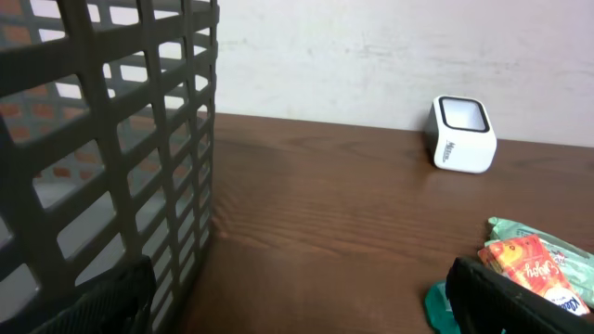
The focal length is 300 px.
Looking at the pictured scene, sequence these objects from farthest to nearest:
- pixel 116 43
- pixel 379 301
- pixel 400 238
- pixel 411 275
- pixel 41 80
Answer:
pixel 400 238 > pixel 411 275 > pixel 379 301 > pixel 116 43 > pixel 41 80

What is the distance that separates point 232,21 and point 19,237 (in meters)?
0.527

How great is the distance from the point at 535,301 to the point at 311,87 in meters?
0.545

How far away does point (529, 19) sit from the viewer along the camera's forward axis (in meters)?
0.492

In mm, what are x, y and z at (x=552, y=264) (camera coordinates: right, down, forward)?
(229, 88, 270)

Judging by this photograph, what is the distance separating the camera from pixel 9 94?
0.238 ft

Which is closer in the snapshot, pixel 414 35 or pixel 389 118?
pixel 414 35

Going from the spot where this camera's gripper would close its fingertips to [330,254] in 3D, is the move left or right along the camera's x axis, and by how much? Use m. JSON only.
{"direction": "right", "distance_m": 0.034}

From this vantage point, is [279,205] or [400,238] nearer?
[400,238]

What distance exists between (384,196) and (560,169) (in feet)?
1.142

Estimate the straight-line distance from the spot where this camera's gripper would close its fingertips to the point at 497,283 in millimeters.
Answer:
54

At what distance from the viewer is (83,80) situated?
9.4cm

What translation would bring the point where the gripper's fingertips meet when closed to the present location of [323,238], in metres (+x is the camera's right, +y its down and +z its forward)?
(0.027, 0.046, 0.241)

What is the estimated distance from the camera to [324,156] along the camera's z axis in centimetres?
49.4

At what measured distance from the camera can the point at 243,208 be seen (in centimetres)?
37.2

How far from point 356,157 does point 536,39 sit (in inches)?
14.49

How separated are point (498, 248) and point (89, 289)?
31.9 cm

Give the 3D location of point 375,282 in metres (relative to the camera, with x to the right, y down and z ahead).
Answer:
(0.073, 0.111, 0.291)

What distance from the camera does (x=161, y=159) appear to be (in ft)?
0.515

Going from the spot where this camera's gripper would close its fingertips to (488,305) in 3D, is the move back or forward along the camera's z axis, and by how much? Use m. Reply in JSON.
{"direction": "back", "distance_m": 0.020}

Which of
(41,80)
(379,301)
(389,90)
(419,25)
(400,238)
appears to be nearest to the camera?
(41,80)

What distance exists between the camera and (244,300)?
0.266 m

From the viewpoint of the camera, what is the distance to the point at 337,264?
0.307 m

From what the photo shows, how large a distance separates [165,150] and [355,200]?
0.286 metres

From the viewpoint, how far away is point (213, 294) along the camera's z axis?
0.882 feet

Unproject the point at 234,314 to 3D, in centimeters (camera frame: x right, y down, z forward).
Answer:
(-5.6, 12.4, 25.5)

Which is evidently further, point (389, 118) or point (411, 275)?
point (389, 118)
